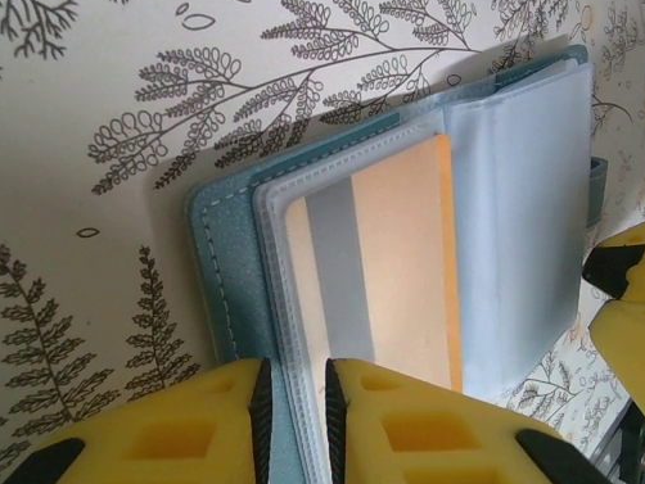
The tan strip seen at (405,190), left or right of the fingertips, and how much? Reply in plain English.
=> Something like 0.9 inches right.
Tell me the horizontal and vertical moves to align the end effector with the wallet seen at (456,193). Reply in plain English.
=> 1.6 inches right and 0.6 inches up, roughly.
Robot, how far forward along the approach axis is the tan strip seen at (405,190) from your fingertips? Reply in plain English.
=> About 1.2 inches.
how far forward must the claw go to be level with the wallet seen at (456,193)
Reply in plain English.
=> 1.9 inches along the approach axis.
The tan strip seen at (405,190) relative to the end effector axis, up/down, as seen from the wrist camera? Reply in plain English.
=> Around 1.0 inches up, I think.
